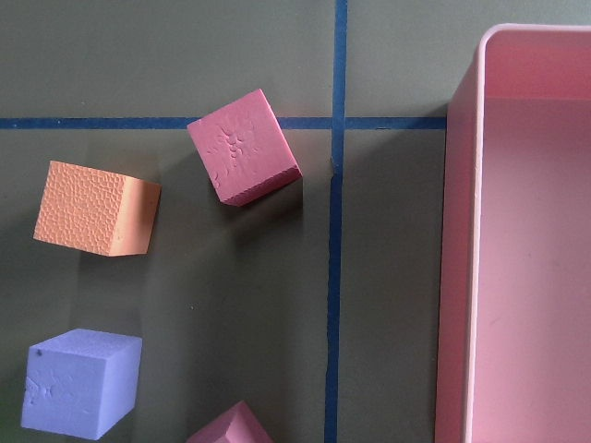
[request] Report the point-to-point distance between the point at (371, 327) and the point at (342, 103). Measure in mm. No need to be exact. Don't use digits.
[reply] one hundred eighty-seven millimetres
[request] If you measured from the camera, would the point at (470, 281) or the point at (38, 362) be closer?
[reply] the point at (470, 281)
[request] I'm wondering how far the point at (318, 129) is from the point at (470, 281). Measure in mm. No need to be exact. Don't use digits.
[reply] one hundred seventy-eight millimetres
[request] Estimate the distance between the camera and the point at (85, 351). Measure in mm. No need to be exact. Don't use digits.
[reply] three hundred twenty millimetres
